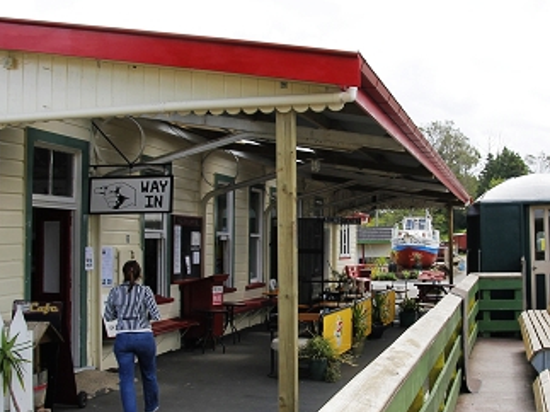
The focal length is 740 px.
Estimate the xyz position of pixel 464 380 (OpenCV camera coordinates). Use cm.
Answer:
(166, 154, 631)

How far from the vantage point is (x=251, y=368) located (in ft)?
31.7

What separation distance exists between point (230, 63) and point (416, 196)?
1151cm

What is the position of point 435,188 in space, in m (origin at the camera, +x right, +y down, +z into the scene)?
(2.93, -0.33, 13.25)

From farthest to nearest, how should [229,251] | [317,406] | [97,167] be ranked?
[229,251]
[97,167]
[317,406]

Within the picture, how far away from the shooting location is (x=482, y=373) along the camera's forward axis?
7.28 meters

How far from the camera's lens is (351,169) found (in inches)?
467

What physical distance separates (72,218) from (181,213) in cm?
257

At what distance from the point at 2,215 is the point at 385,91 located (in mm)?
4168

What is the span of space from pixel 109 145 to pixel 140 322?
3.43 m

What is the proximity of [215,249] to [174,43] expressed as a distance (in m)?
7.23

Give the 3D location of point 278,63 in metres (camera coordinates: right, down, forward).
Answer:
(0.03, -1.01, 5.27)

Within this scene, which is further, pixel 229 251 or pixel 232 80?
pixel 229 251

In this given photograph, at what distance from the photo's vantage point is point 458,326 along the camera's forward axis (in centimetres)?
603

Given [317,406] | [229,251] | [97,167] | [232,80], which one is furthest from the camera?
[229,251]

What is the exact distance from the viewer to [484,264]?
11208 mm

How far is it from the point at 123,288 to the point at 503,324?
5418mm

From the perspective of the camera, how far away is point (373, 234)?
46.9m

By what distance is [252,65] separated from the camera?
5323 millimetres

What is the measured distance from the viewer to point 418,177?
1237 centimetres

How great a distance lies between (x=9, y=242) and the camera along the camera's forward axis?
25.5 feet

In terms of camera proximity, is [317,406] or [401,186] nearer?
[317,406]

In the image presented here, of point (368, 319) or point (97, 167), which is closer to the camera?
point (97, 167)
